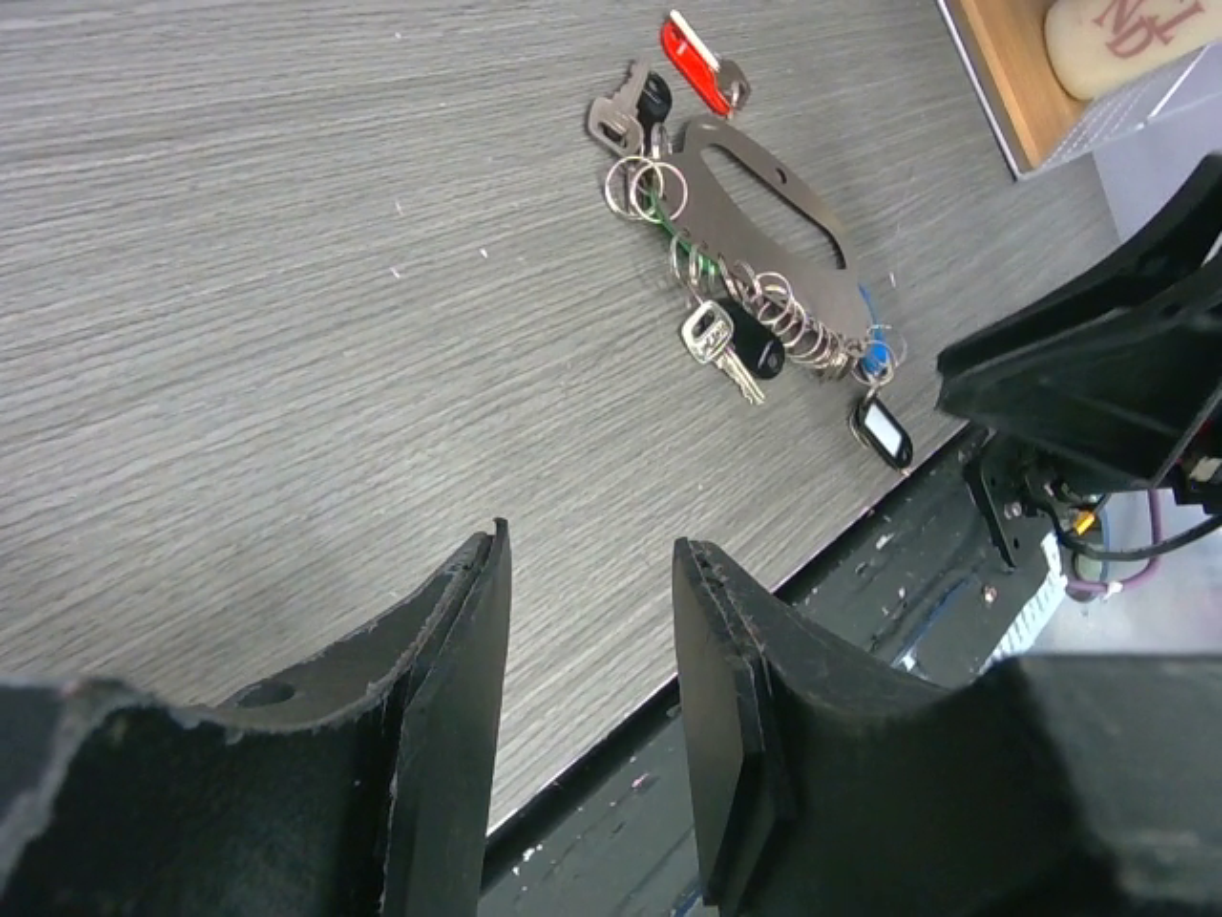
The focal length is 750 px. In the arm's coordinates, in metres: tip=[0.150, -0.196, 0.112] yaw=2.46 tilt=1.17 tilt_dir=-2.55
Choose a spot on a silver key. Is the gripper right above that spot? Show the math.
Silver key: pixel (707, 333)
Spot straight below the gripper: (407, 574)
Gap right in the image ~ 0.125 m
Gap up in the image ~ 0.106 m
Image right, in the arm's axes = (cos(yaw), sin(yaw)) = (cos(2.46), sin(2.46)) = (-0.777, 0.630)
Image up, in the arm's axes = (-sin(yaw), cos(yaw)) = (-0.630, -0.777)
Move = gap right * image right + gap up * image up = 0.125 * (-0.777, 0.630) + 0.106 * (-0.630, -0.777) = (-0.164, -0.004) m
Target = tip + move = (0.150, -0.196) + (-0.164, -0.004) = (-0.014, -0.200) m
Distance to move = sqrt((-0.164)**2 + (-0.004)**2) = 0.164 m
Lined up (within 0.02 m)? 0.164 >= 0.02, so no
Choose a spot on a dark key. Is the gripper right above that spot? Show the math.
Dark key: pixel (757, 344)
Spot straight below the gripper: (407, 574)
Gap right in the image ~ 0.153 m
Gap up in the image ~ 0.105 m
Image right, in the arm's axes = (cos(yaw), sin(yaw)) = (cos(2.46), sin(2.46)) = (-0.777, 0.630)
Image up, in the arm's axes = (-sin(yaw), cos(yaw)) = (-0.630, -0.777)
Move = gap right * image right + gap up * image up = 0.153 * (-0.777, 0.630) + 0.105 * (-0.630, -0.777) = (-0.185, 0.015) m
Target = tip + move = (0.150, -0.196) + (-0.185, 0.015) = (-0.035, -0.181) m
Distance to move = sqrt((-0.185)**2 + 0.015**2) = 0.186 m
Lined up (within 0.02 m)? 0.186 >= 0.02, so no
